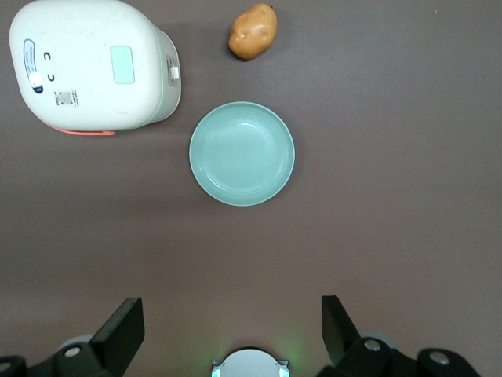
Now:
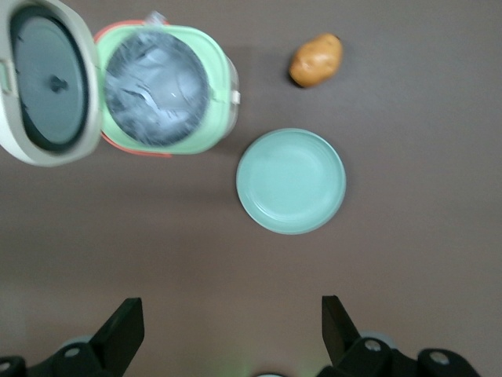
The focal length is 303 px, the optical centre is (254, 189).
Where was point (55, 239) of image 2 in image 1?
[9, 238]
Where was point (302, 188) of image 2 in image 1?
[254, 159]
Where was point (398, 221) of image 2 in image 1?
[349, 183]
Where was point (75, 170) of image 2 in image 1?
[22, 163]
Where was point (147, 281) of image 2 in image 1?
[111, 270]
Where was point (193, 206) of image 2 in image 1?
[149, 188]
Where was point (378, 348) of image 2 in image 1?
on the gripper
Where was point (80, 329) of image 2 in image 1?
[47, 328]
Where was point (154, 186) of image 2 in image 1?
[108, 172]
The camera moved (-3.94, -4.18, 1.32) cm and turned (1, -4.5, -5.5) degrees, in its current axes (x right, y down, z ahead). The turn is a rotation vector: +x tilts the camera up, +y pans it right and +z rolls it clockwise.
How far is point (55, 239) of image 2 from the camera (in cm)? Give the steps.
Same point in image 1: (9, 238)
Lens distortion: small
Corrected for the turn = (9, 238) rotated by (-1, 4.5, 5.5) degrees = (42, 219)
Disparity in y = 219 − 239 = -20 px
Pixels from centre = 219 − 189 = 30 px
Depth = (focal length × move down − pixels from centre × move ahead) ÷ disparity = (303 × (-4.18) − 30 × 1.32) ÷ (-20) = (-1266.54 − 39.6) ÷ (-20) = -1306.14 ÷ (-20) = 65.3 cm
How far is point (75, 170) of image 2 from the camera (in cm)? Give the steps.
Same point in image 1: (22, 163)
Lens distortion: small
Corrected for the turn = (22, 163) rotated by (-1, 4.5, 5.5) degrees = (61, 150)
Disparity in y = 150 − 170 = -20 px
Pixels from centre = 150 − 189 = -39 px
Depth = (focal length × move down − pixels from centre × move ahead) ÷ disparity = (303 × (-4.18) − (-39) × 1.32) ÷ (-20) = (-1266.54 − (-51.48)) ÷ (-20) = -1215.06 ÷ (-20) = 60.8 cm
